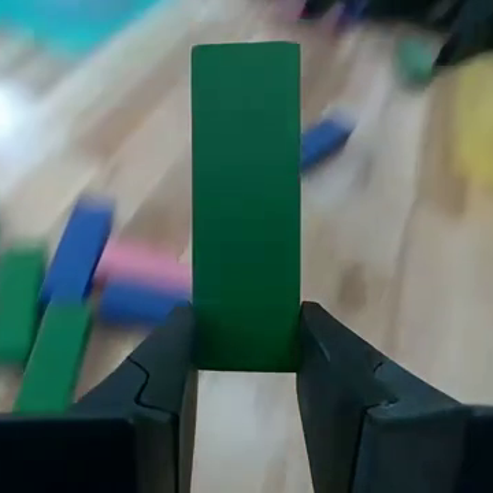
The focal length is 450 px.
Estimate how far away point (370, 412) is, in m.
0.061
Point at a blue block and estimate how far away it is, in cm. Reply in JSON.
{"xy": [66, 288], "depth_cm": 24.9}
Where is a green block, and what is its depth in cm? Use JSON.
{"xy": [245, 73], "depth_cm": 10.1}
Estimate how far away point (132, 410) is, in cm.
5.9
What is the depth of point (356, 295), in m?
0.281
